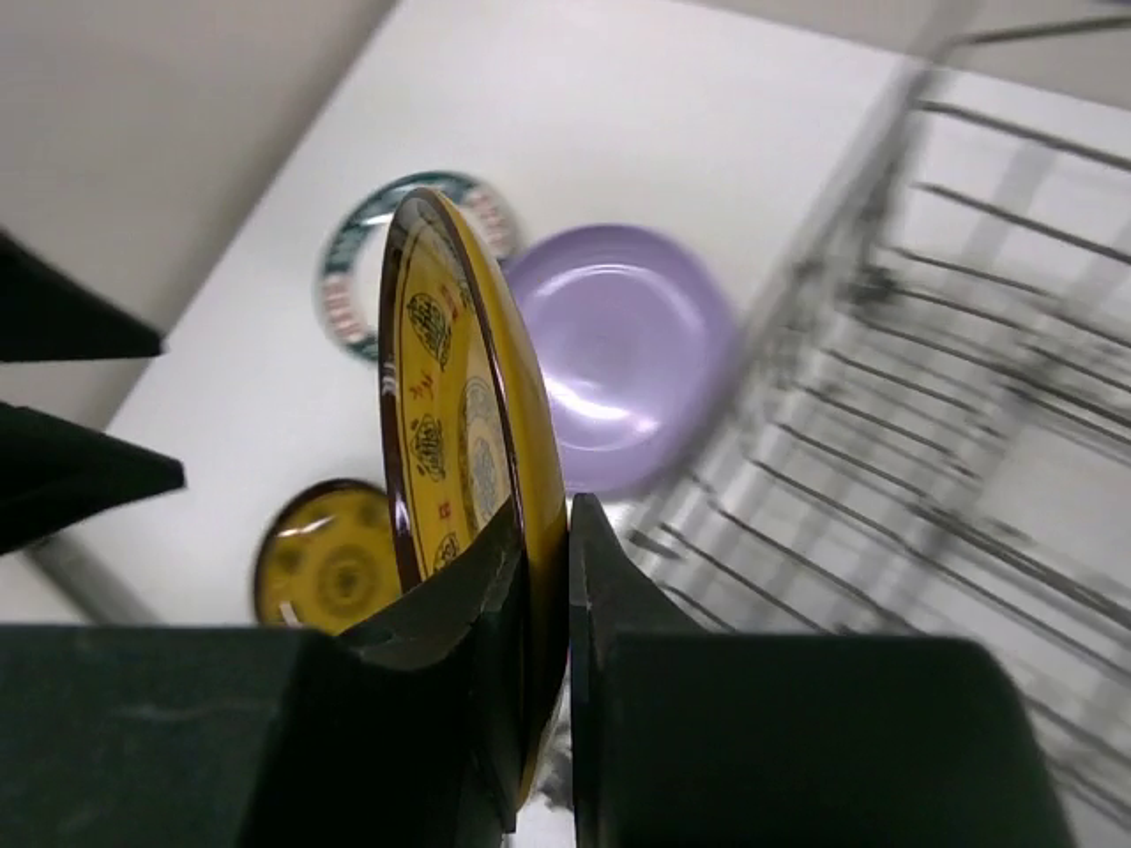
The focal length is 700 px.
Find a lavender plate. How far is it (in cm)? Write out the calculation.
Position in the image: (630, 322)
Opposite edges: (600, 225), (668, 465)
Apparent span = √((668 − 600)² + (465 − 225)²) = 249 px
True span ≈ 19.0 cm
Depth = focal length × true span / apparent span = 700 × 19.0 / 249 = 53.4 cm
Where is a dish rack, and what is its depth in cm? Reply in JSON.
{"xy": [912, 469], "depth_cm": 43.6}
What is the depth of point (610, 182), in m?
0.57
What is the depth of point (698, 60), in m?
0.58
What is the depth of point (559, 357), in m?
0.53
